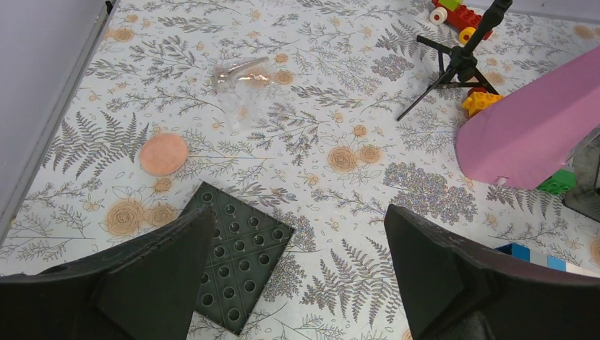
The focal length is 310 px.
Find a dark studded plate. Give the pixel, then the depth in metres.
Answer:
[237,257], 0.348 metres

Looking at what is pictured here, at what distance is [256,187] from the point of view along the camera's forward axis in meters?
0.396

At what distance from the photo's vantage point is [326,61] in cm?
50.1

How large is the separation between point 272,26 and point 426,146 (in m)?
0.320

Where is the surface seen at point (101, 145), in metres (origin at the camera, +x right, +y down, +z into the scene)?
(-0.257, -0.031, 0.402)

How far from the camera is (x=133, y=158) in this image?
399mm

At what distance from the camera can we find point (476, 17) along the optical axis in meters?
0.536

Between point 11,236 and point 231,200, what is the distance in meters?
0.244

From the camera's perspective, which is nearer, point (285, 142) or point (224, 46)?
point (285, 142)

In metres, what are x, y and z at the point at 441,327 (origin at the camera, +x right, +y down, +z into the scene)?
(0.042, 0.047, 0.090)

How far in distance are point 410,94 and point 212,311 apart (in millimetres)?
411

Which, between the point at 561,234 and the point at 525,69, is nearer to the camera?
the point at 561,234

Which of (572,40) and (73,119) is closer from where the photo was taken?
(73,119)

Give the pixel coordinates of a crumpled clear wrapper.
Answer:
(241, 69)

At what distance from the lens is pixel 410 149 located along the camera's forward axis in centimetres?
44.2

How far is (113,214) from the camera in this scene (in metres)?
0.365

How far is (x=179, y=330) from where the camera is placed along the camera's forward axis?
0.109m

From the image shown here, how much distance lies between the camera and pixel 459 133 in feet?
1.481

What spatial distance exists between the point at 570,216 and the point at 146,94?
615 mm
